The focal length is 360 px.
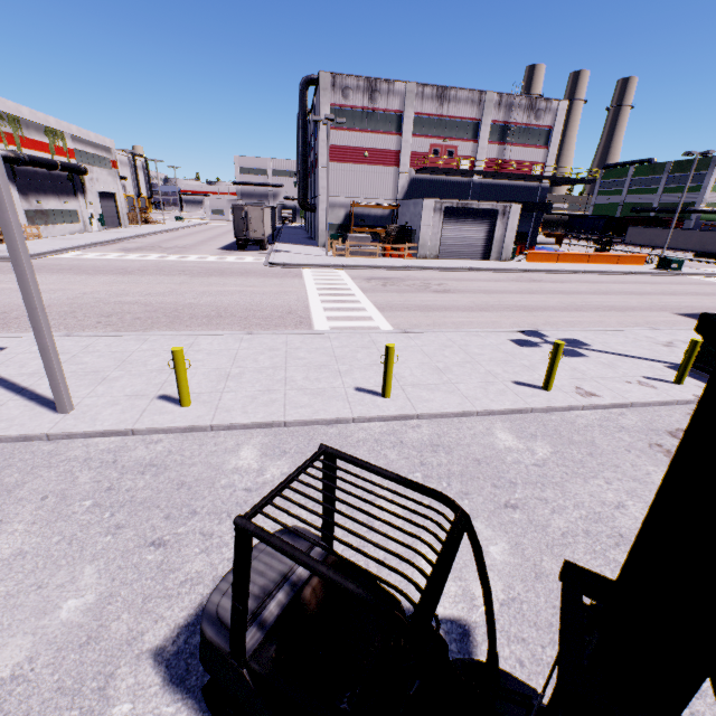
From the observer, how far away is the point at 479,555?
7.20 feet

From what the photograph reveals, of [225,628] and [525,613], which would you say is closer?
[225,628]

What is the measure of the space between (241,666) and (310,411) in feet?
16.0

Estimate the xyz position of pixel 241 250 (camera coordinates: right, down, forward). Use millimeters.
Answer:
(-11062, -10215, 33875)

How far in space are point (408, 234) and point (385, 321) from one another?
2124cm

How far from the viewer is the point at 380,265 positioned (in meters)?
26.6

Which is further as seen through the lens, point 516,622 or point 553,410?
point 553,410

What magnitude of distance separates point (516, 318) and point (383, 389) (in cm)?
1027

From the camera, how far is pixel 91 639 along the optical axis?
11.0 feet

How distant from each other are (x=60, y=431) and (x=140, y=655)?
14.4 feet

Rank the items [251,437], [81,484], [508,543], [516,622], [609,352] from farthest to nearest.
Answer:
[609,352] > [251,437] > [81,484] > [508,543] > [516,622]

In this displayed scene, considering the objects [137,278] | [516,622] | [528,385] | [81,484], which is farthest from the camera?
[137,278]

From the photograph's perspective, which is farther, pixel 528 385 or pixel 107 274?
pixel 107 274

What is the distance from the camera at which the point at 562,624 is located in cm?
152

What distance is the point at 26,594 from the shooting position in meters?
3.70

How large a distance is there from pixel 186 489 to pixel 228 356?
4735 mm

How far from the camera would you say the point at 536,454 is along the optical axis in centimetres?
632

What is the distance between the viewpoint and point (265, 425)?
6.66 meters

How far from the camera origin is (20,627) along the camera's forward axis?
3422mm

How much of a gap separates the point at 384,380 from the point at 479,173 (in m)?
34.3

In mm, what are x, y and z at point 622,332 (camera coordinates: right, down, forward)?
(9718, -924, 13148)

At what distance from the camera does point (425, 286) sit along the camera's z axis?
21062 mm

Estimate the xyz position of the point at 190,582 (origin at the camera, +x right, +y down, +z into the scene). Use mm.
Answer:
(-1824, 2446, 3904)
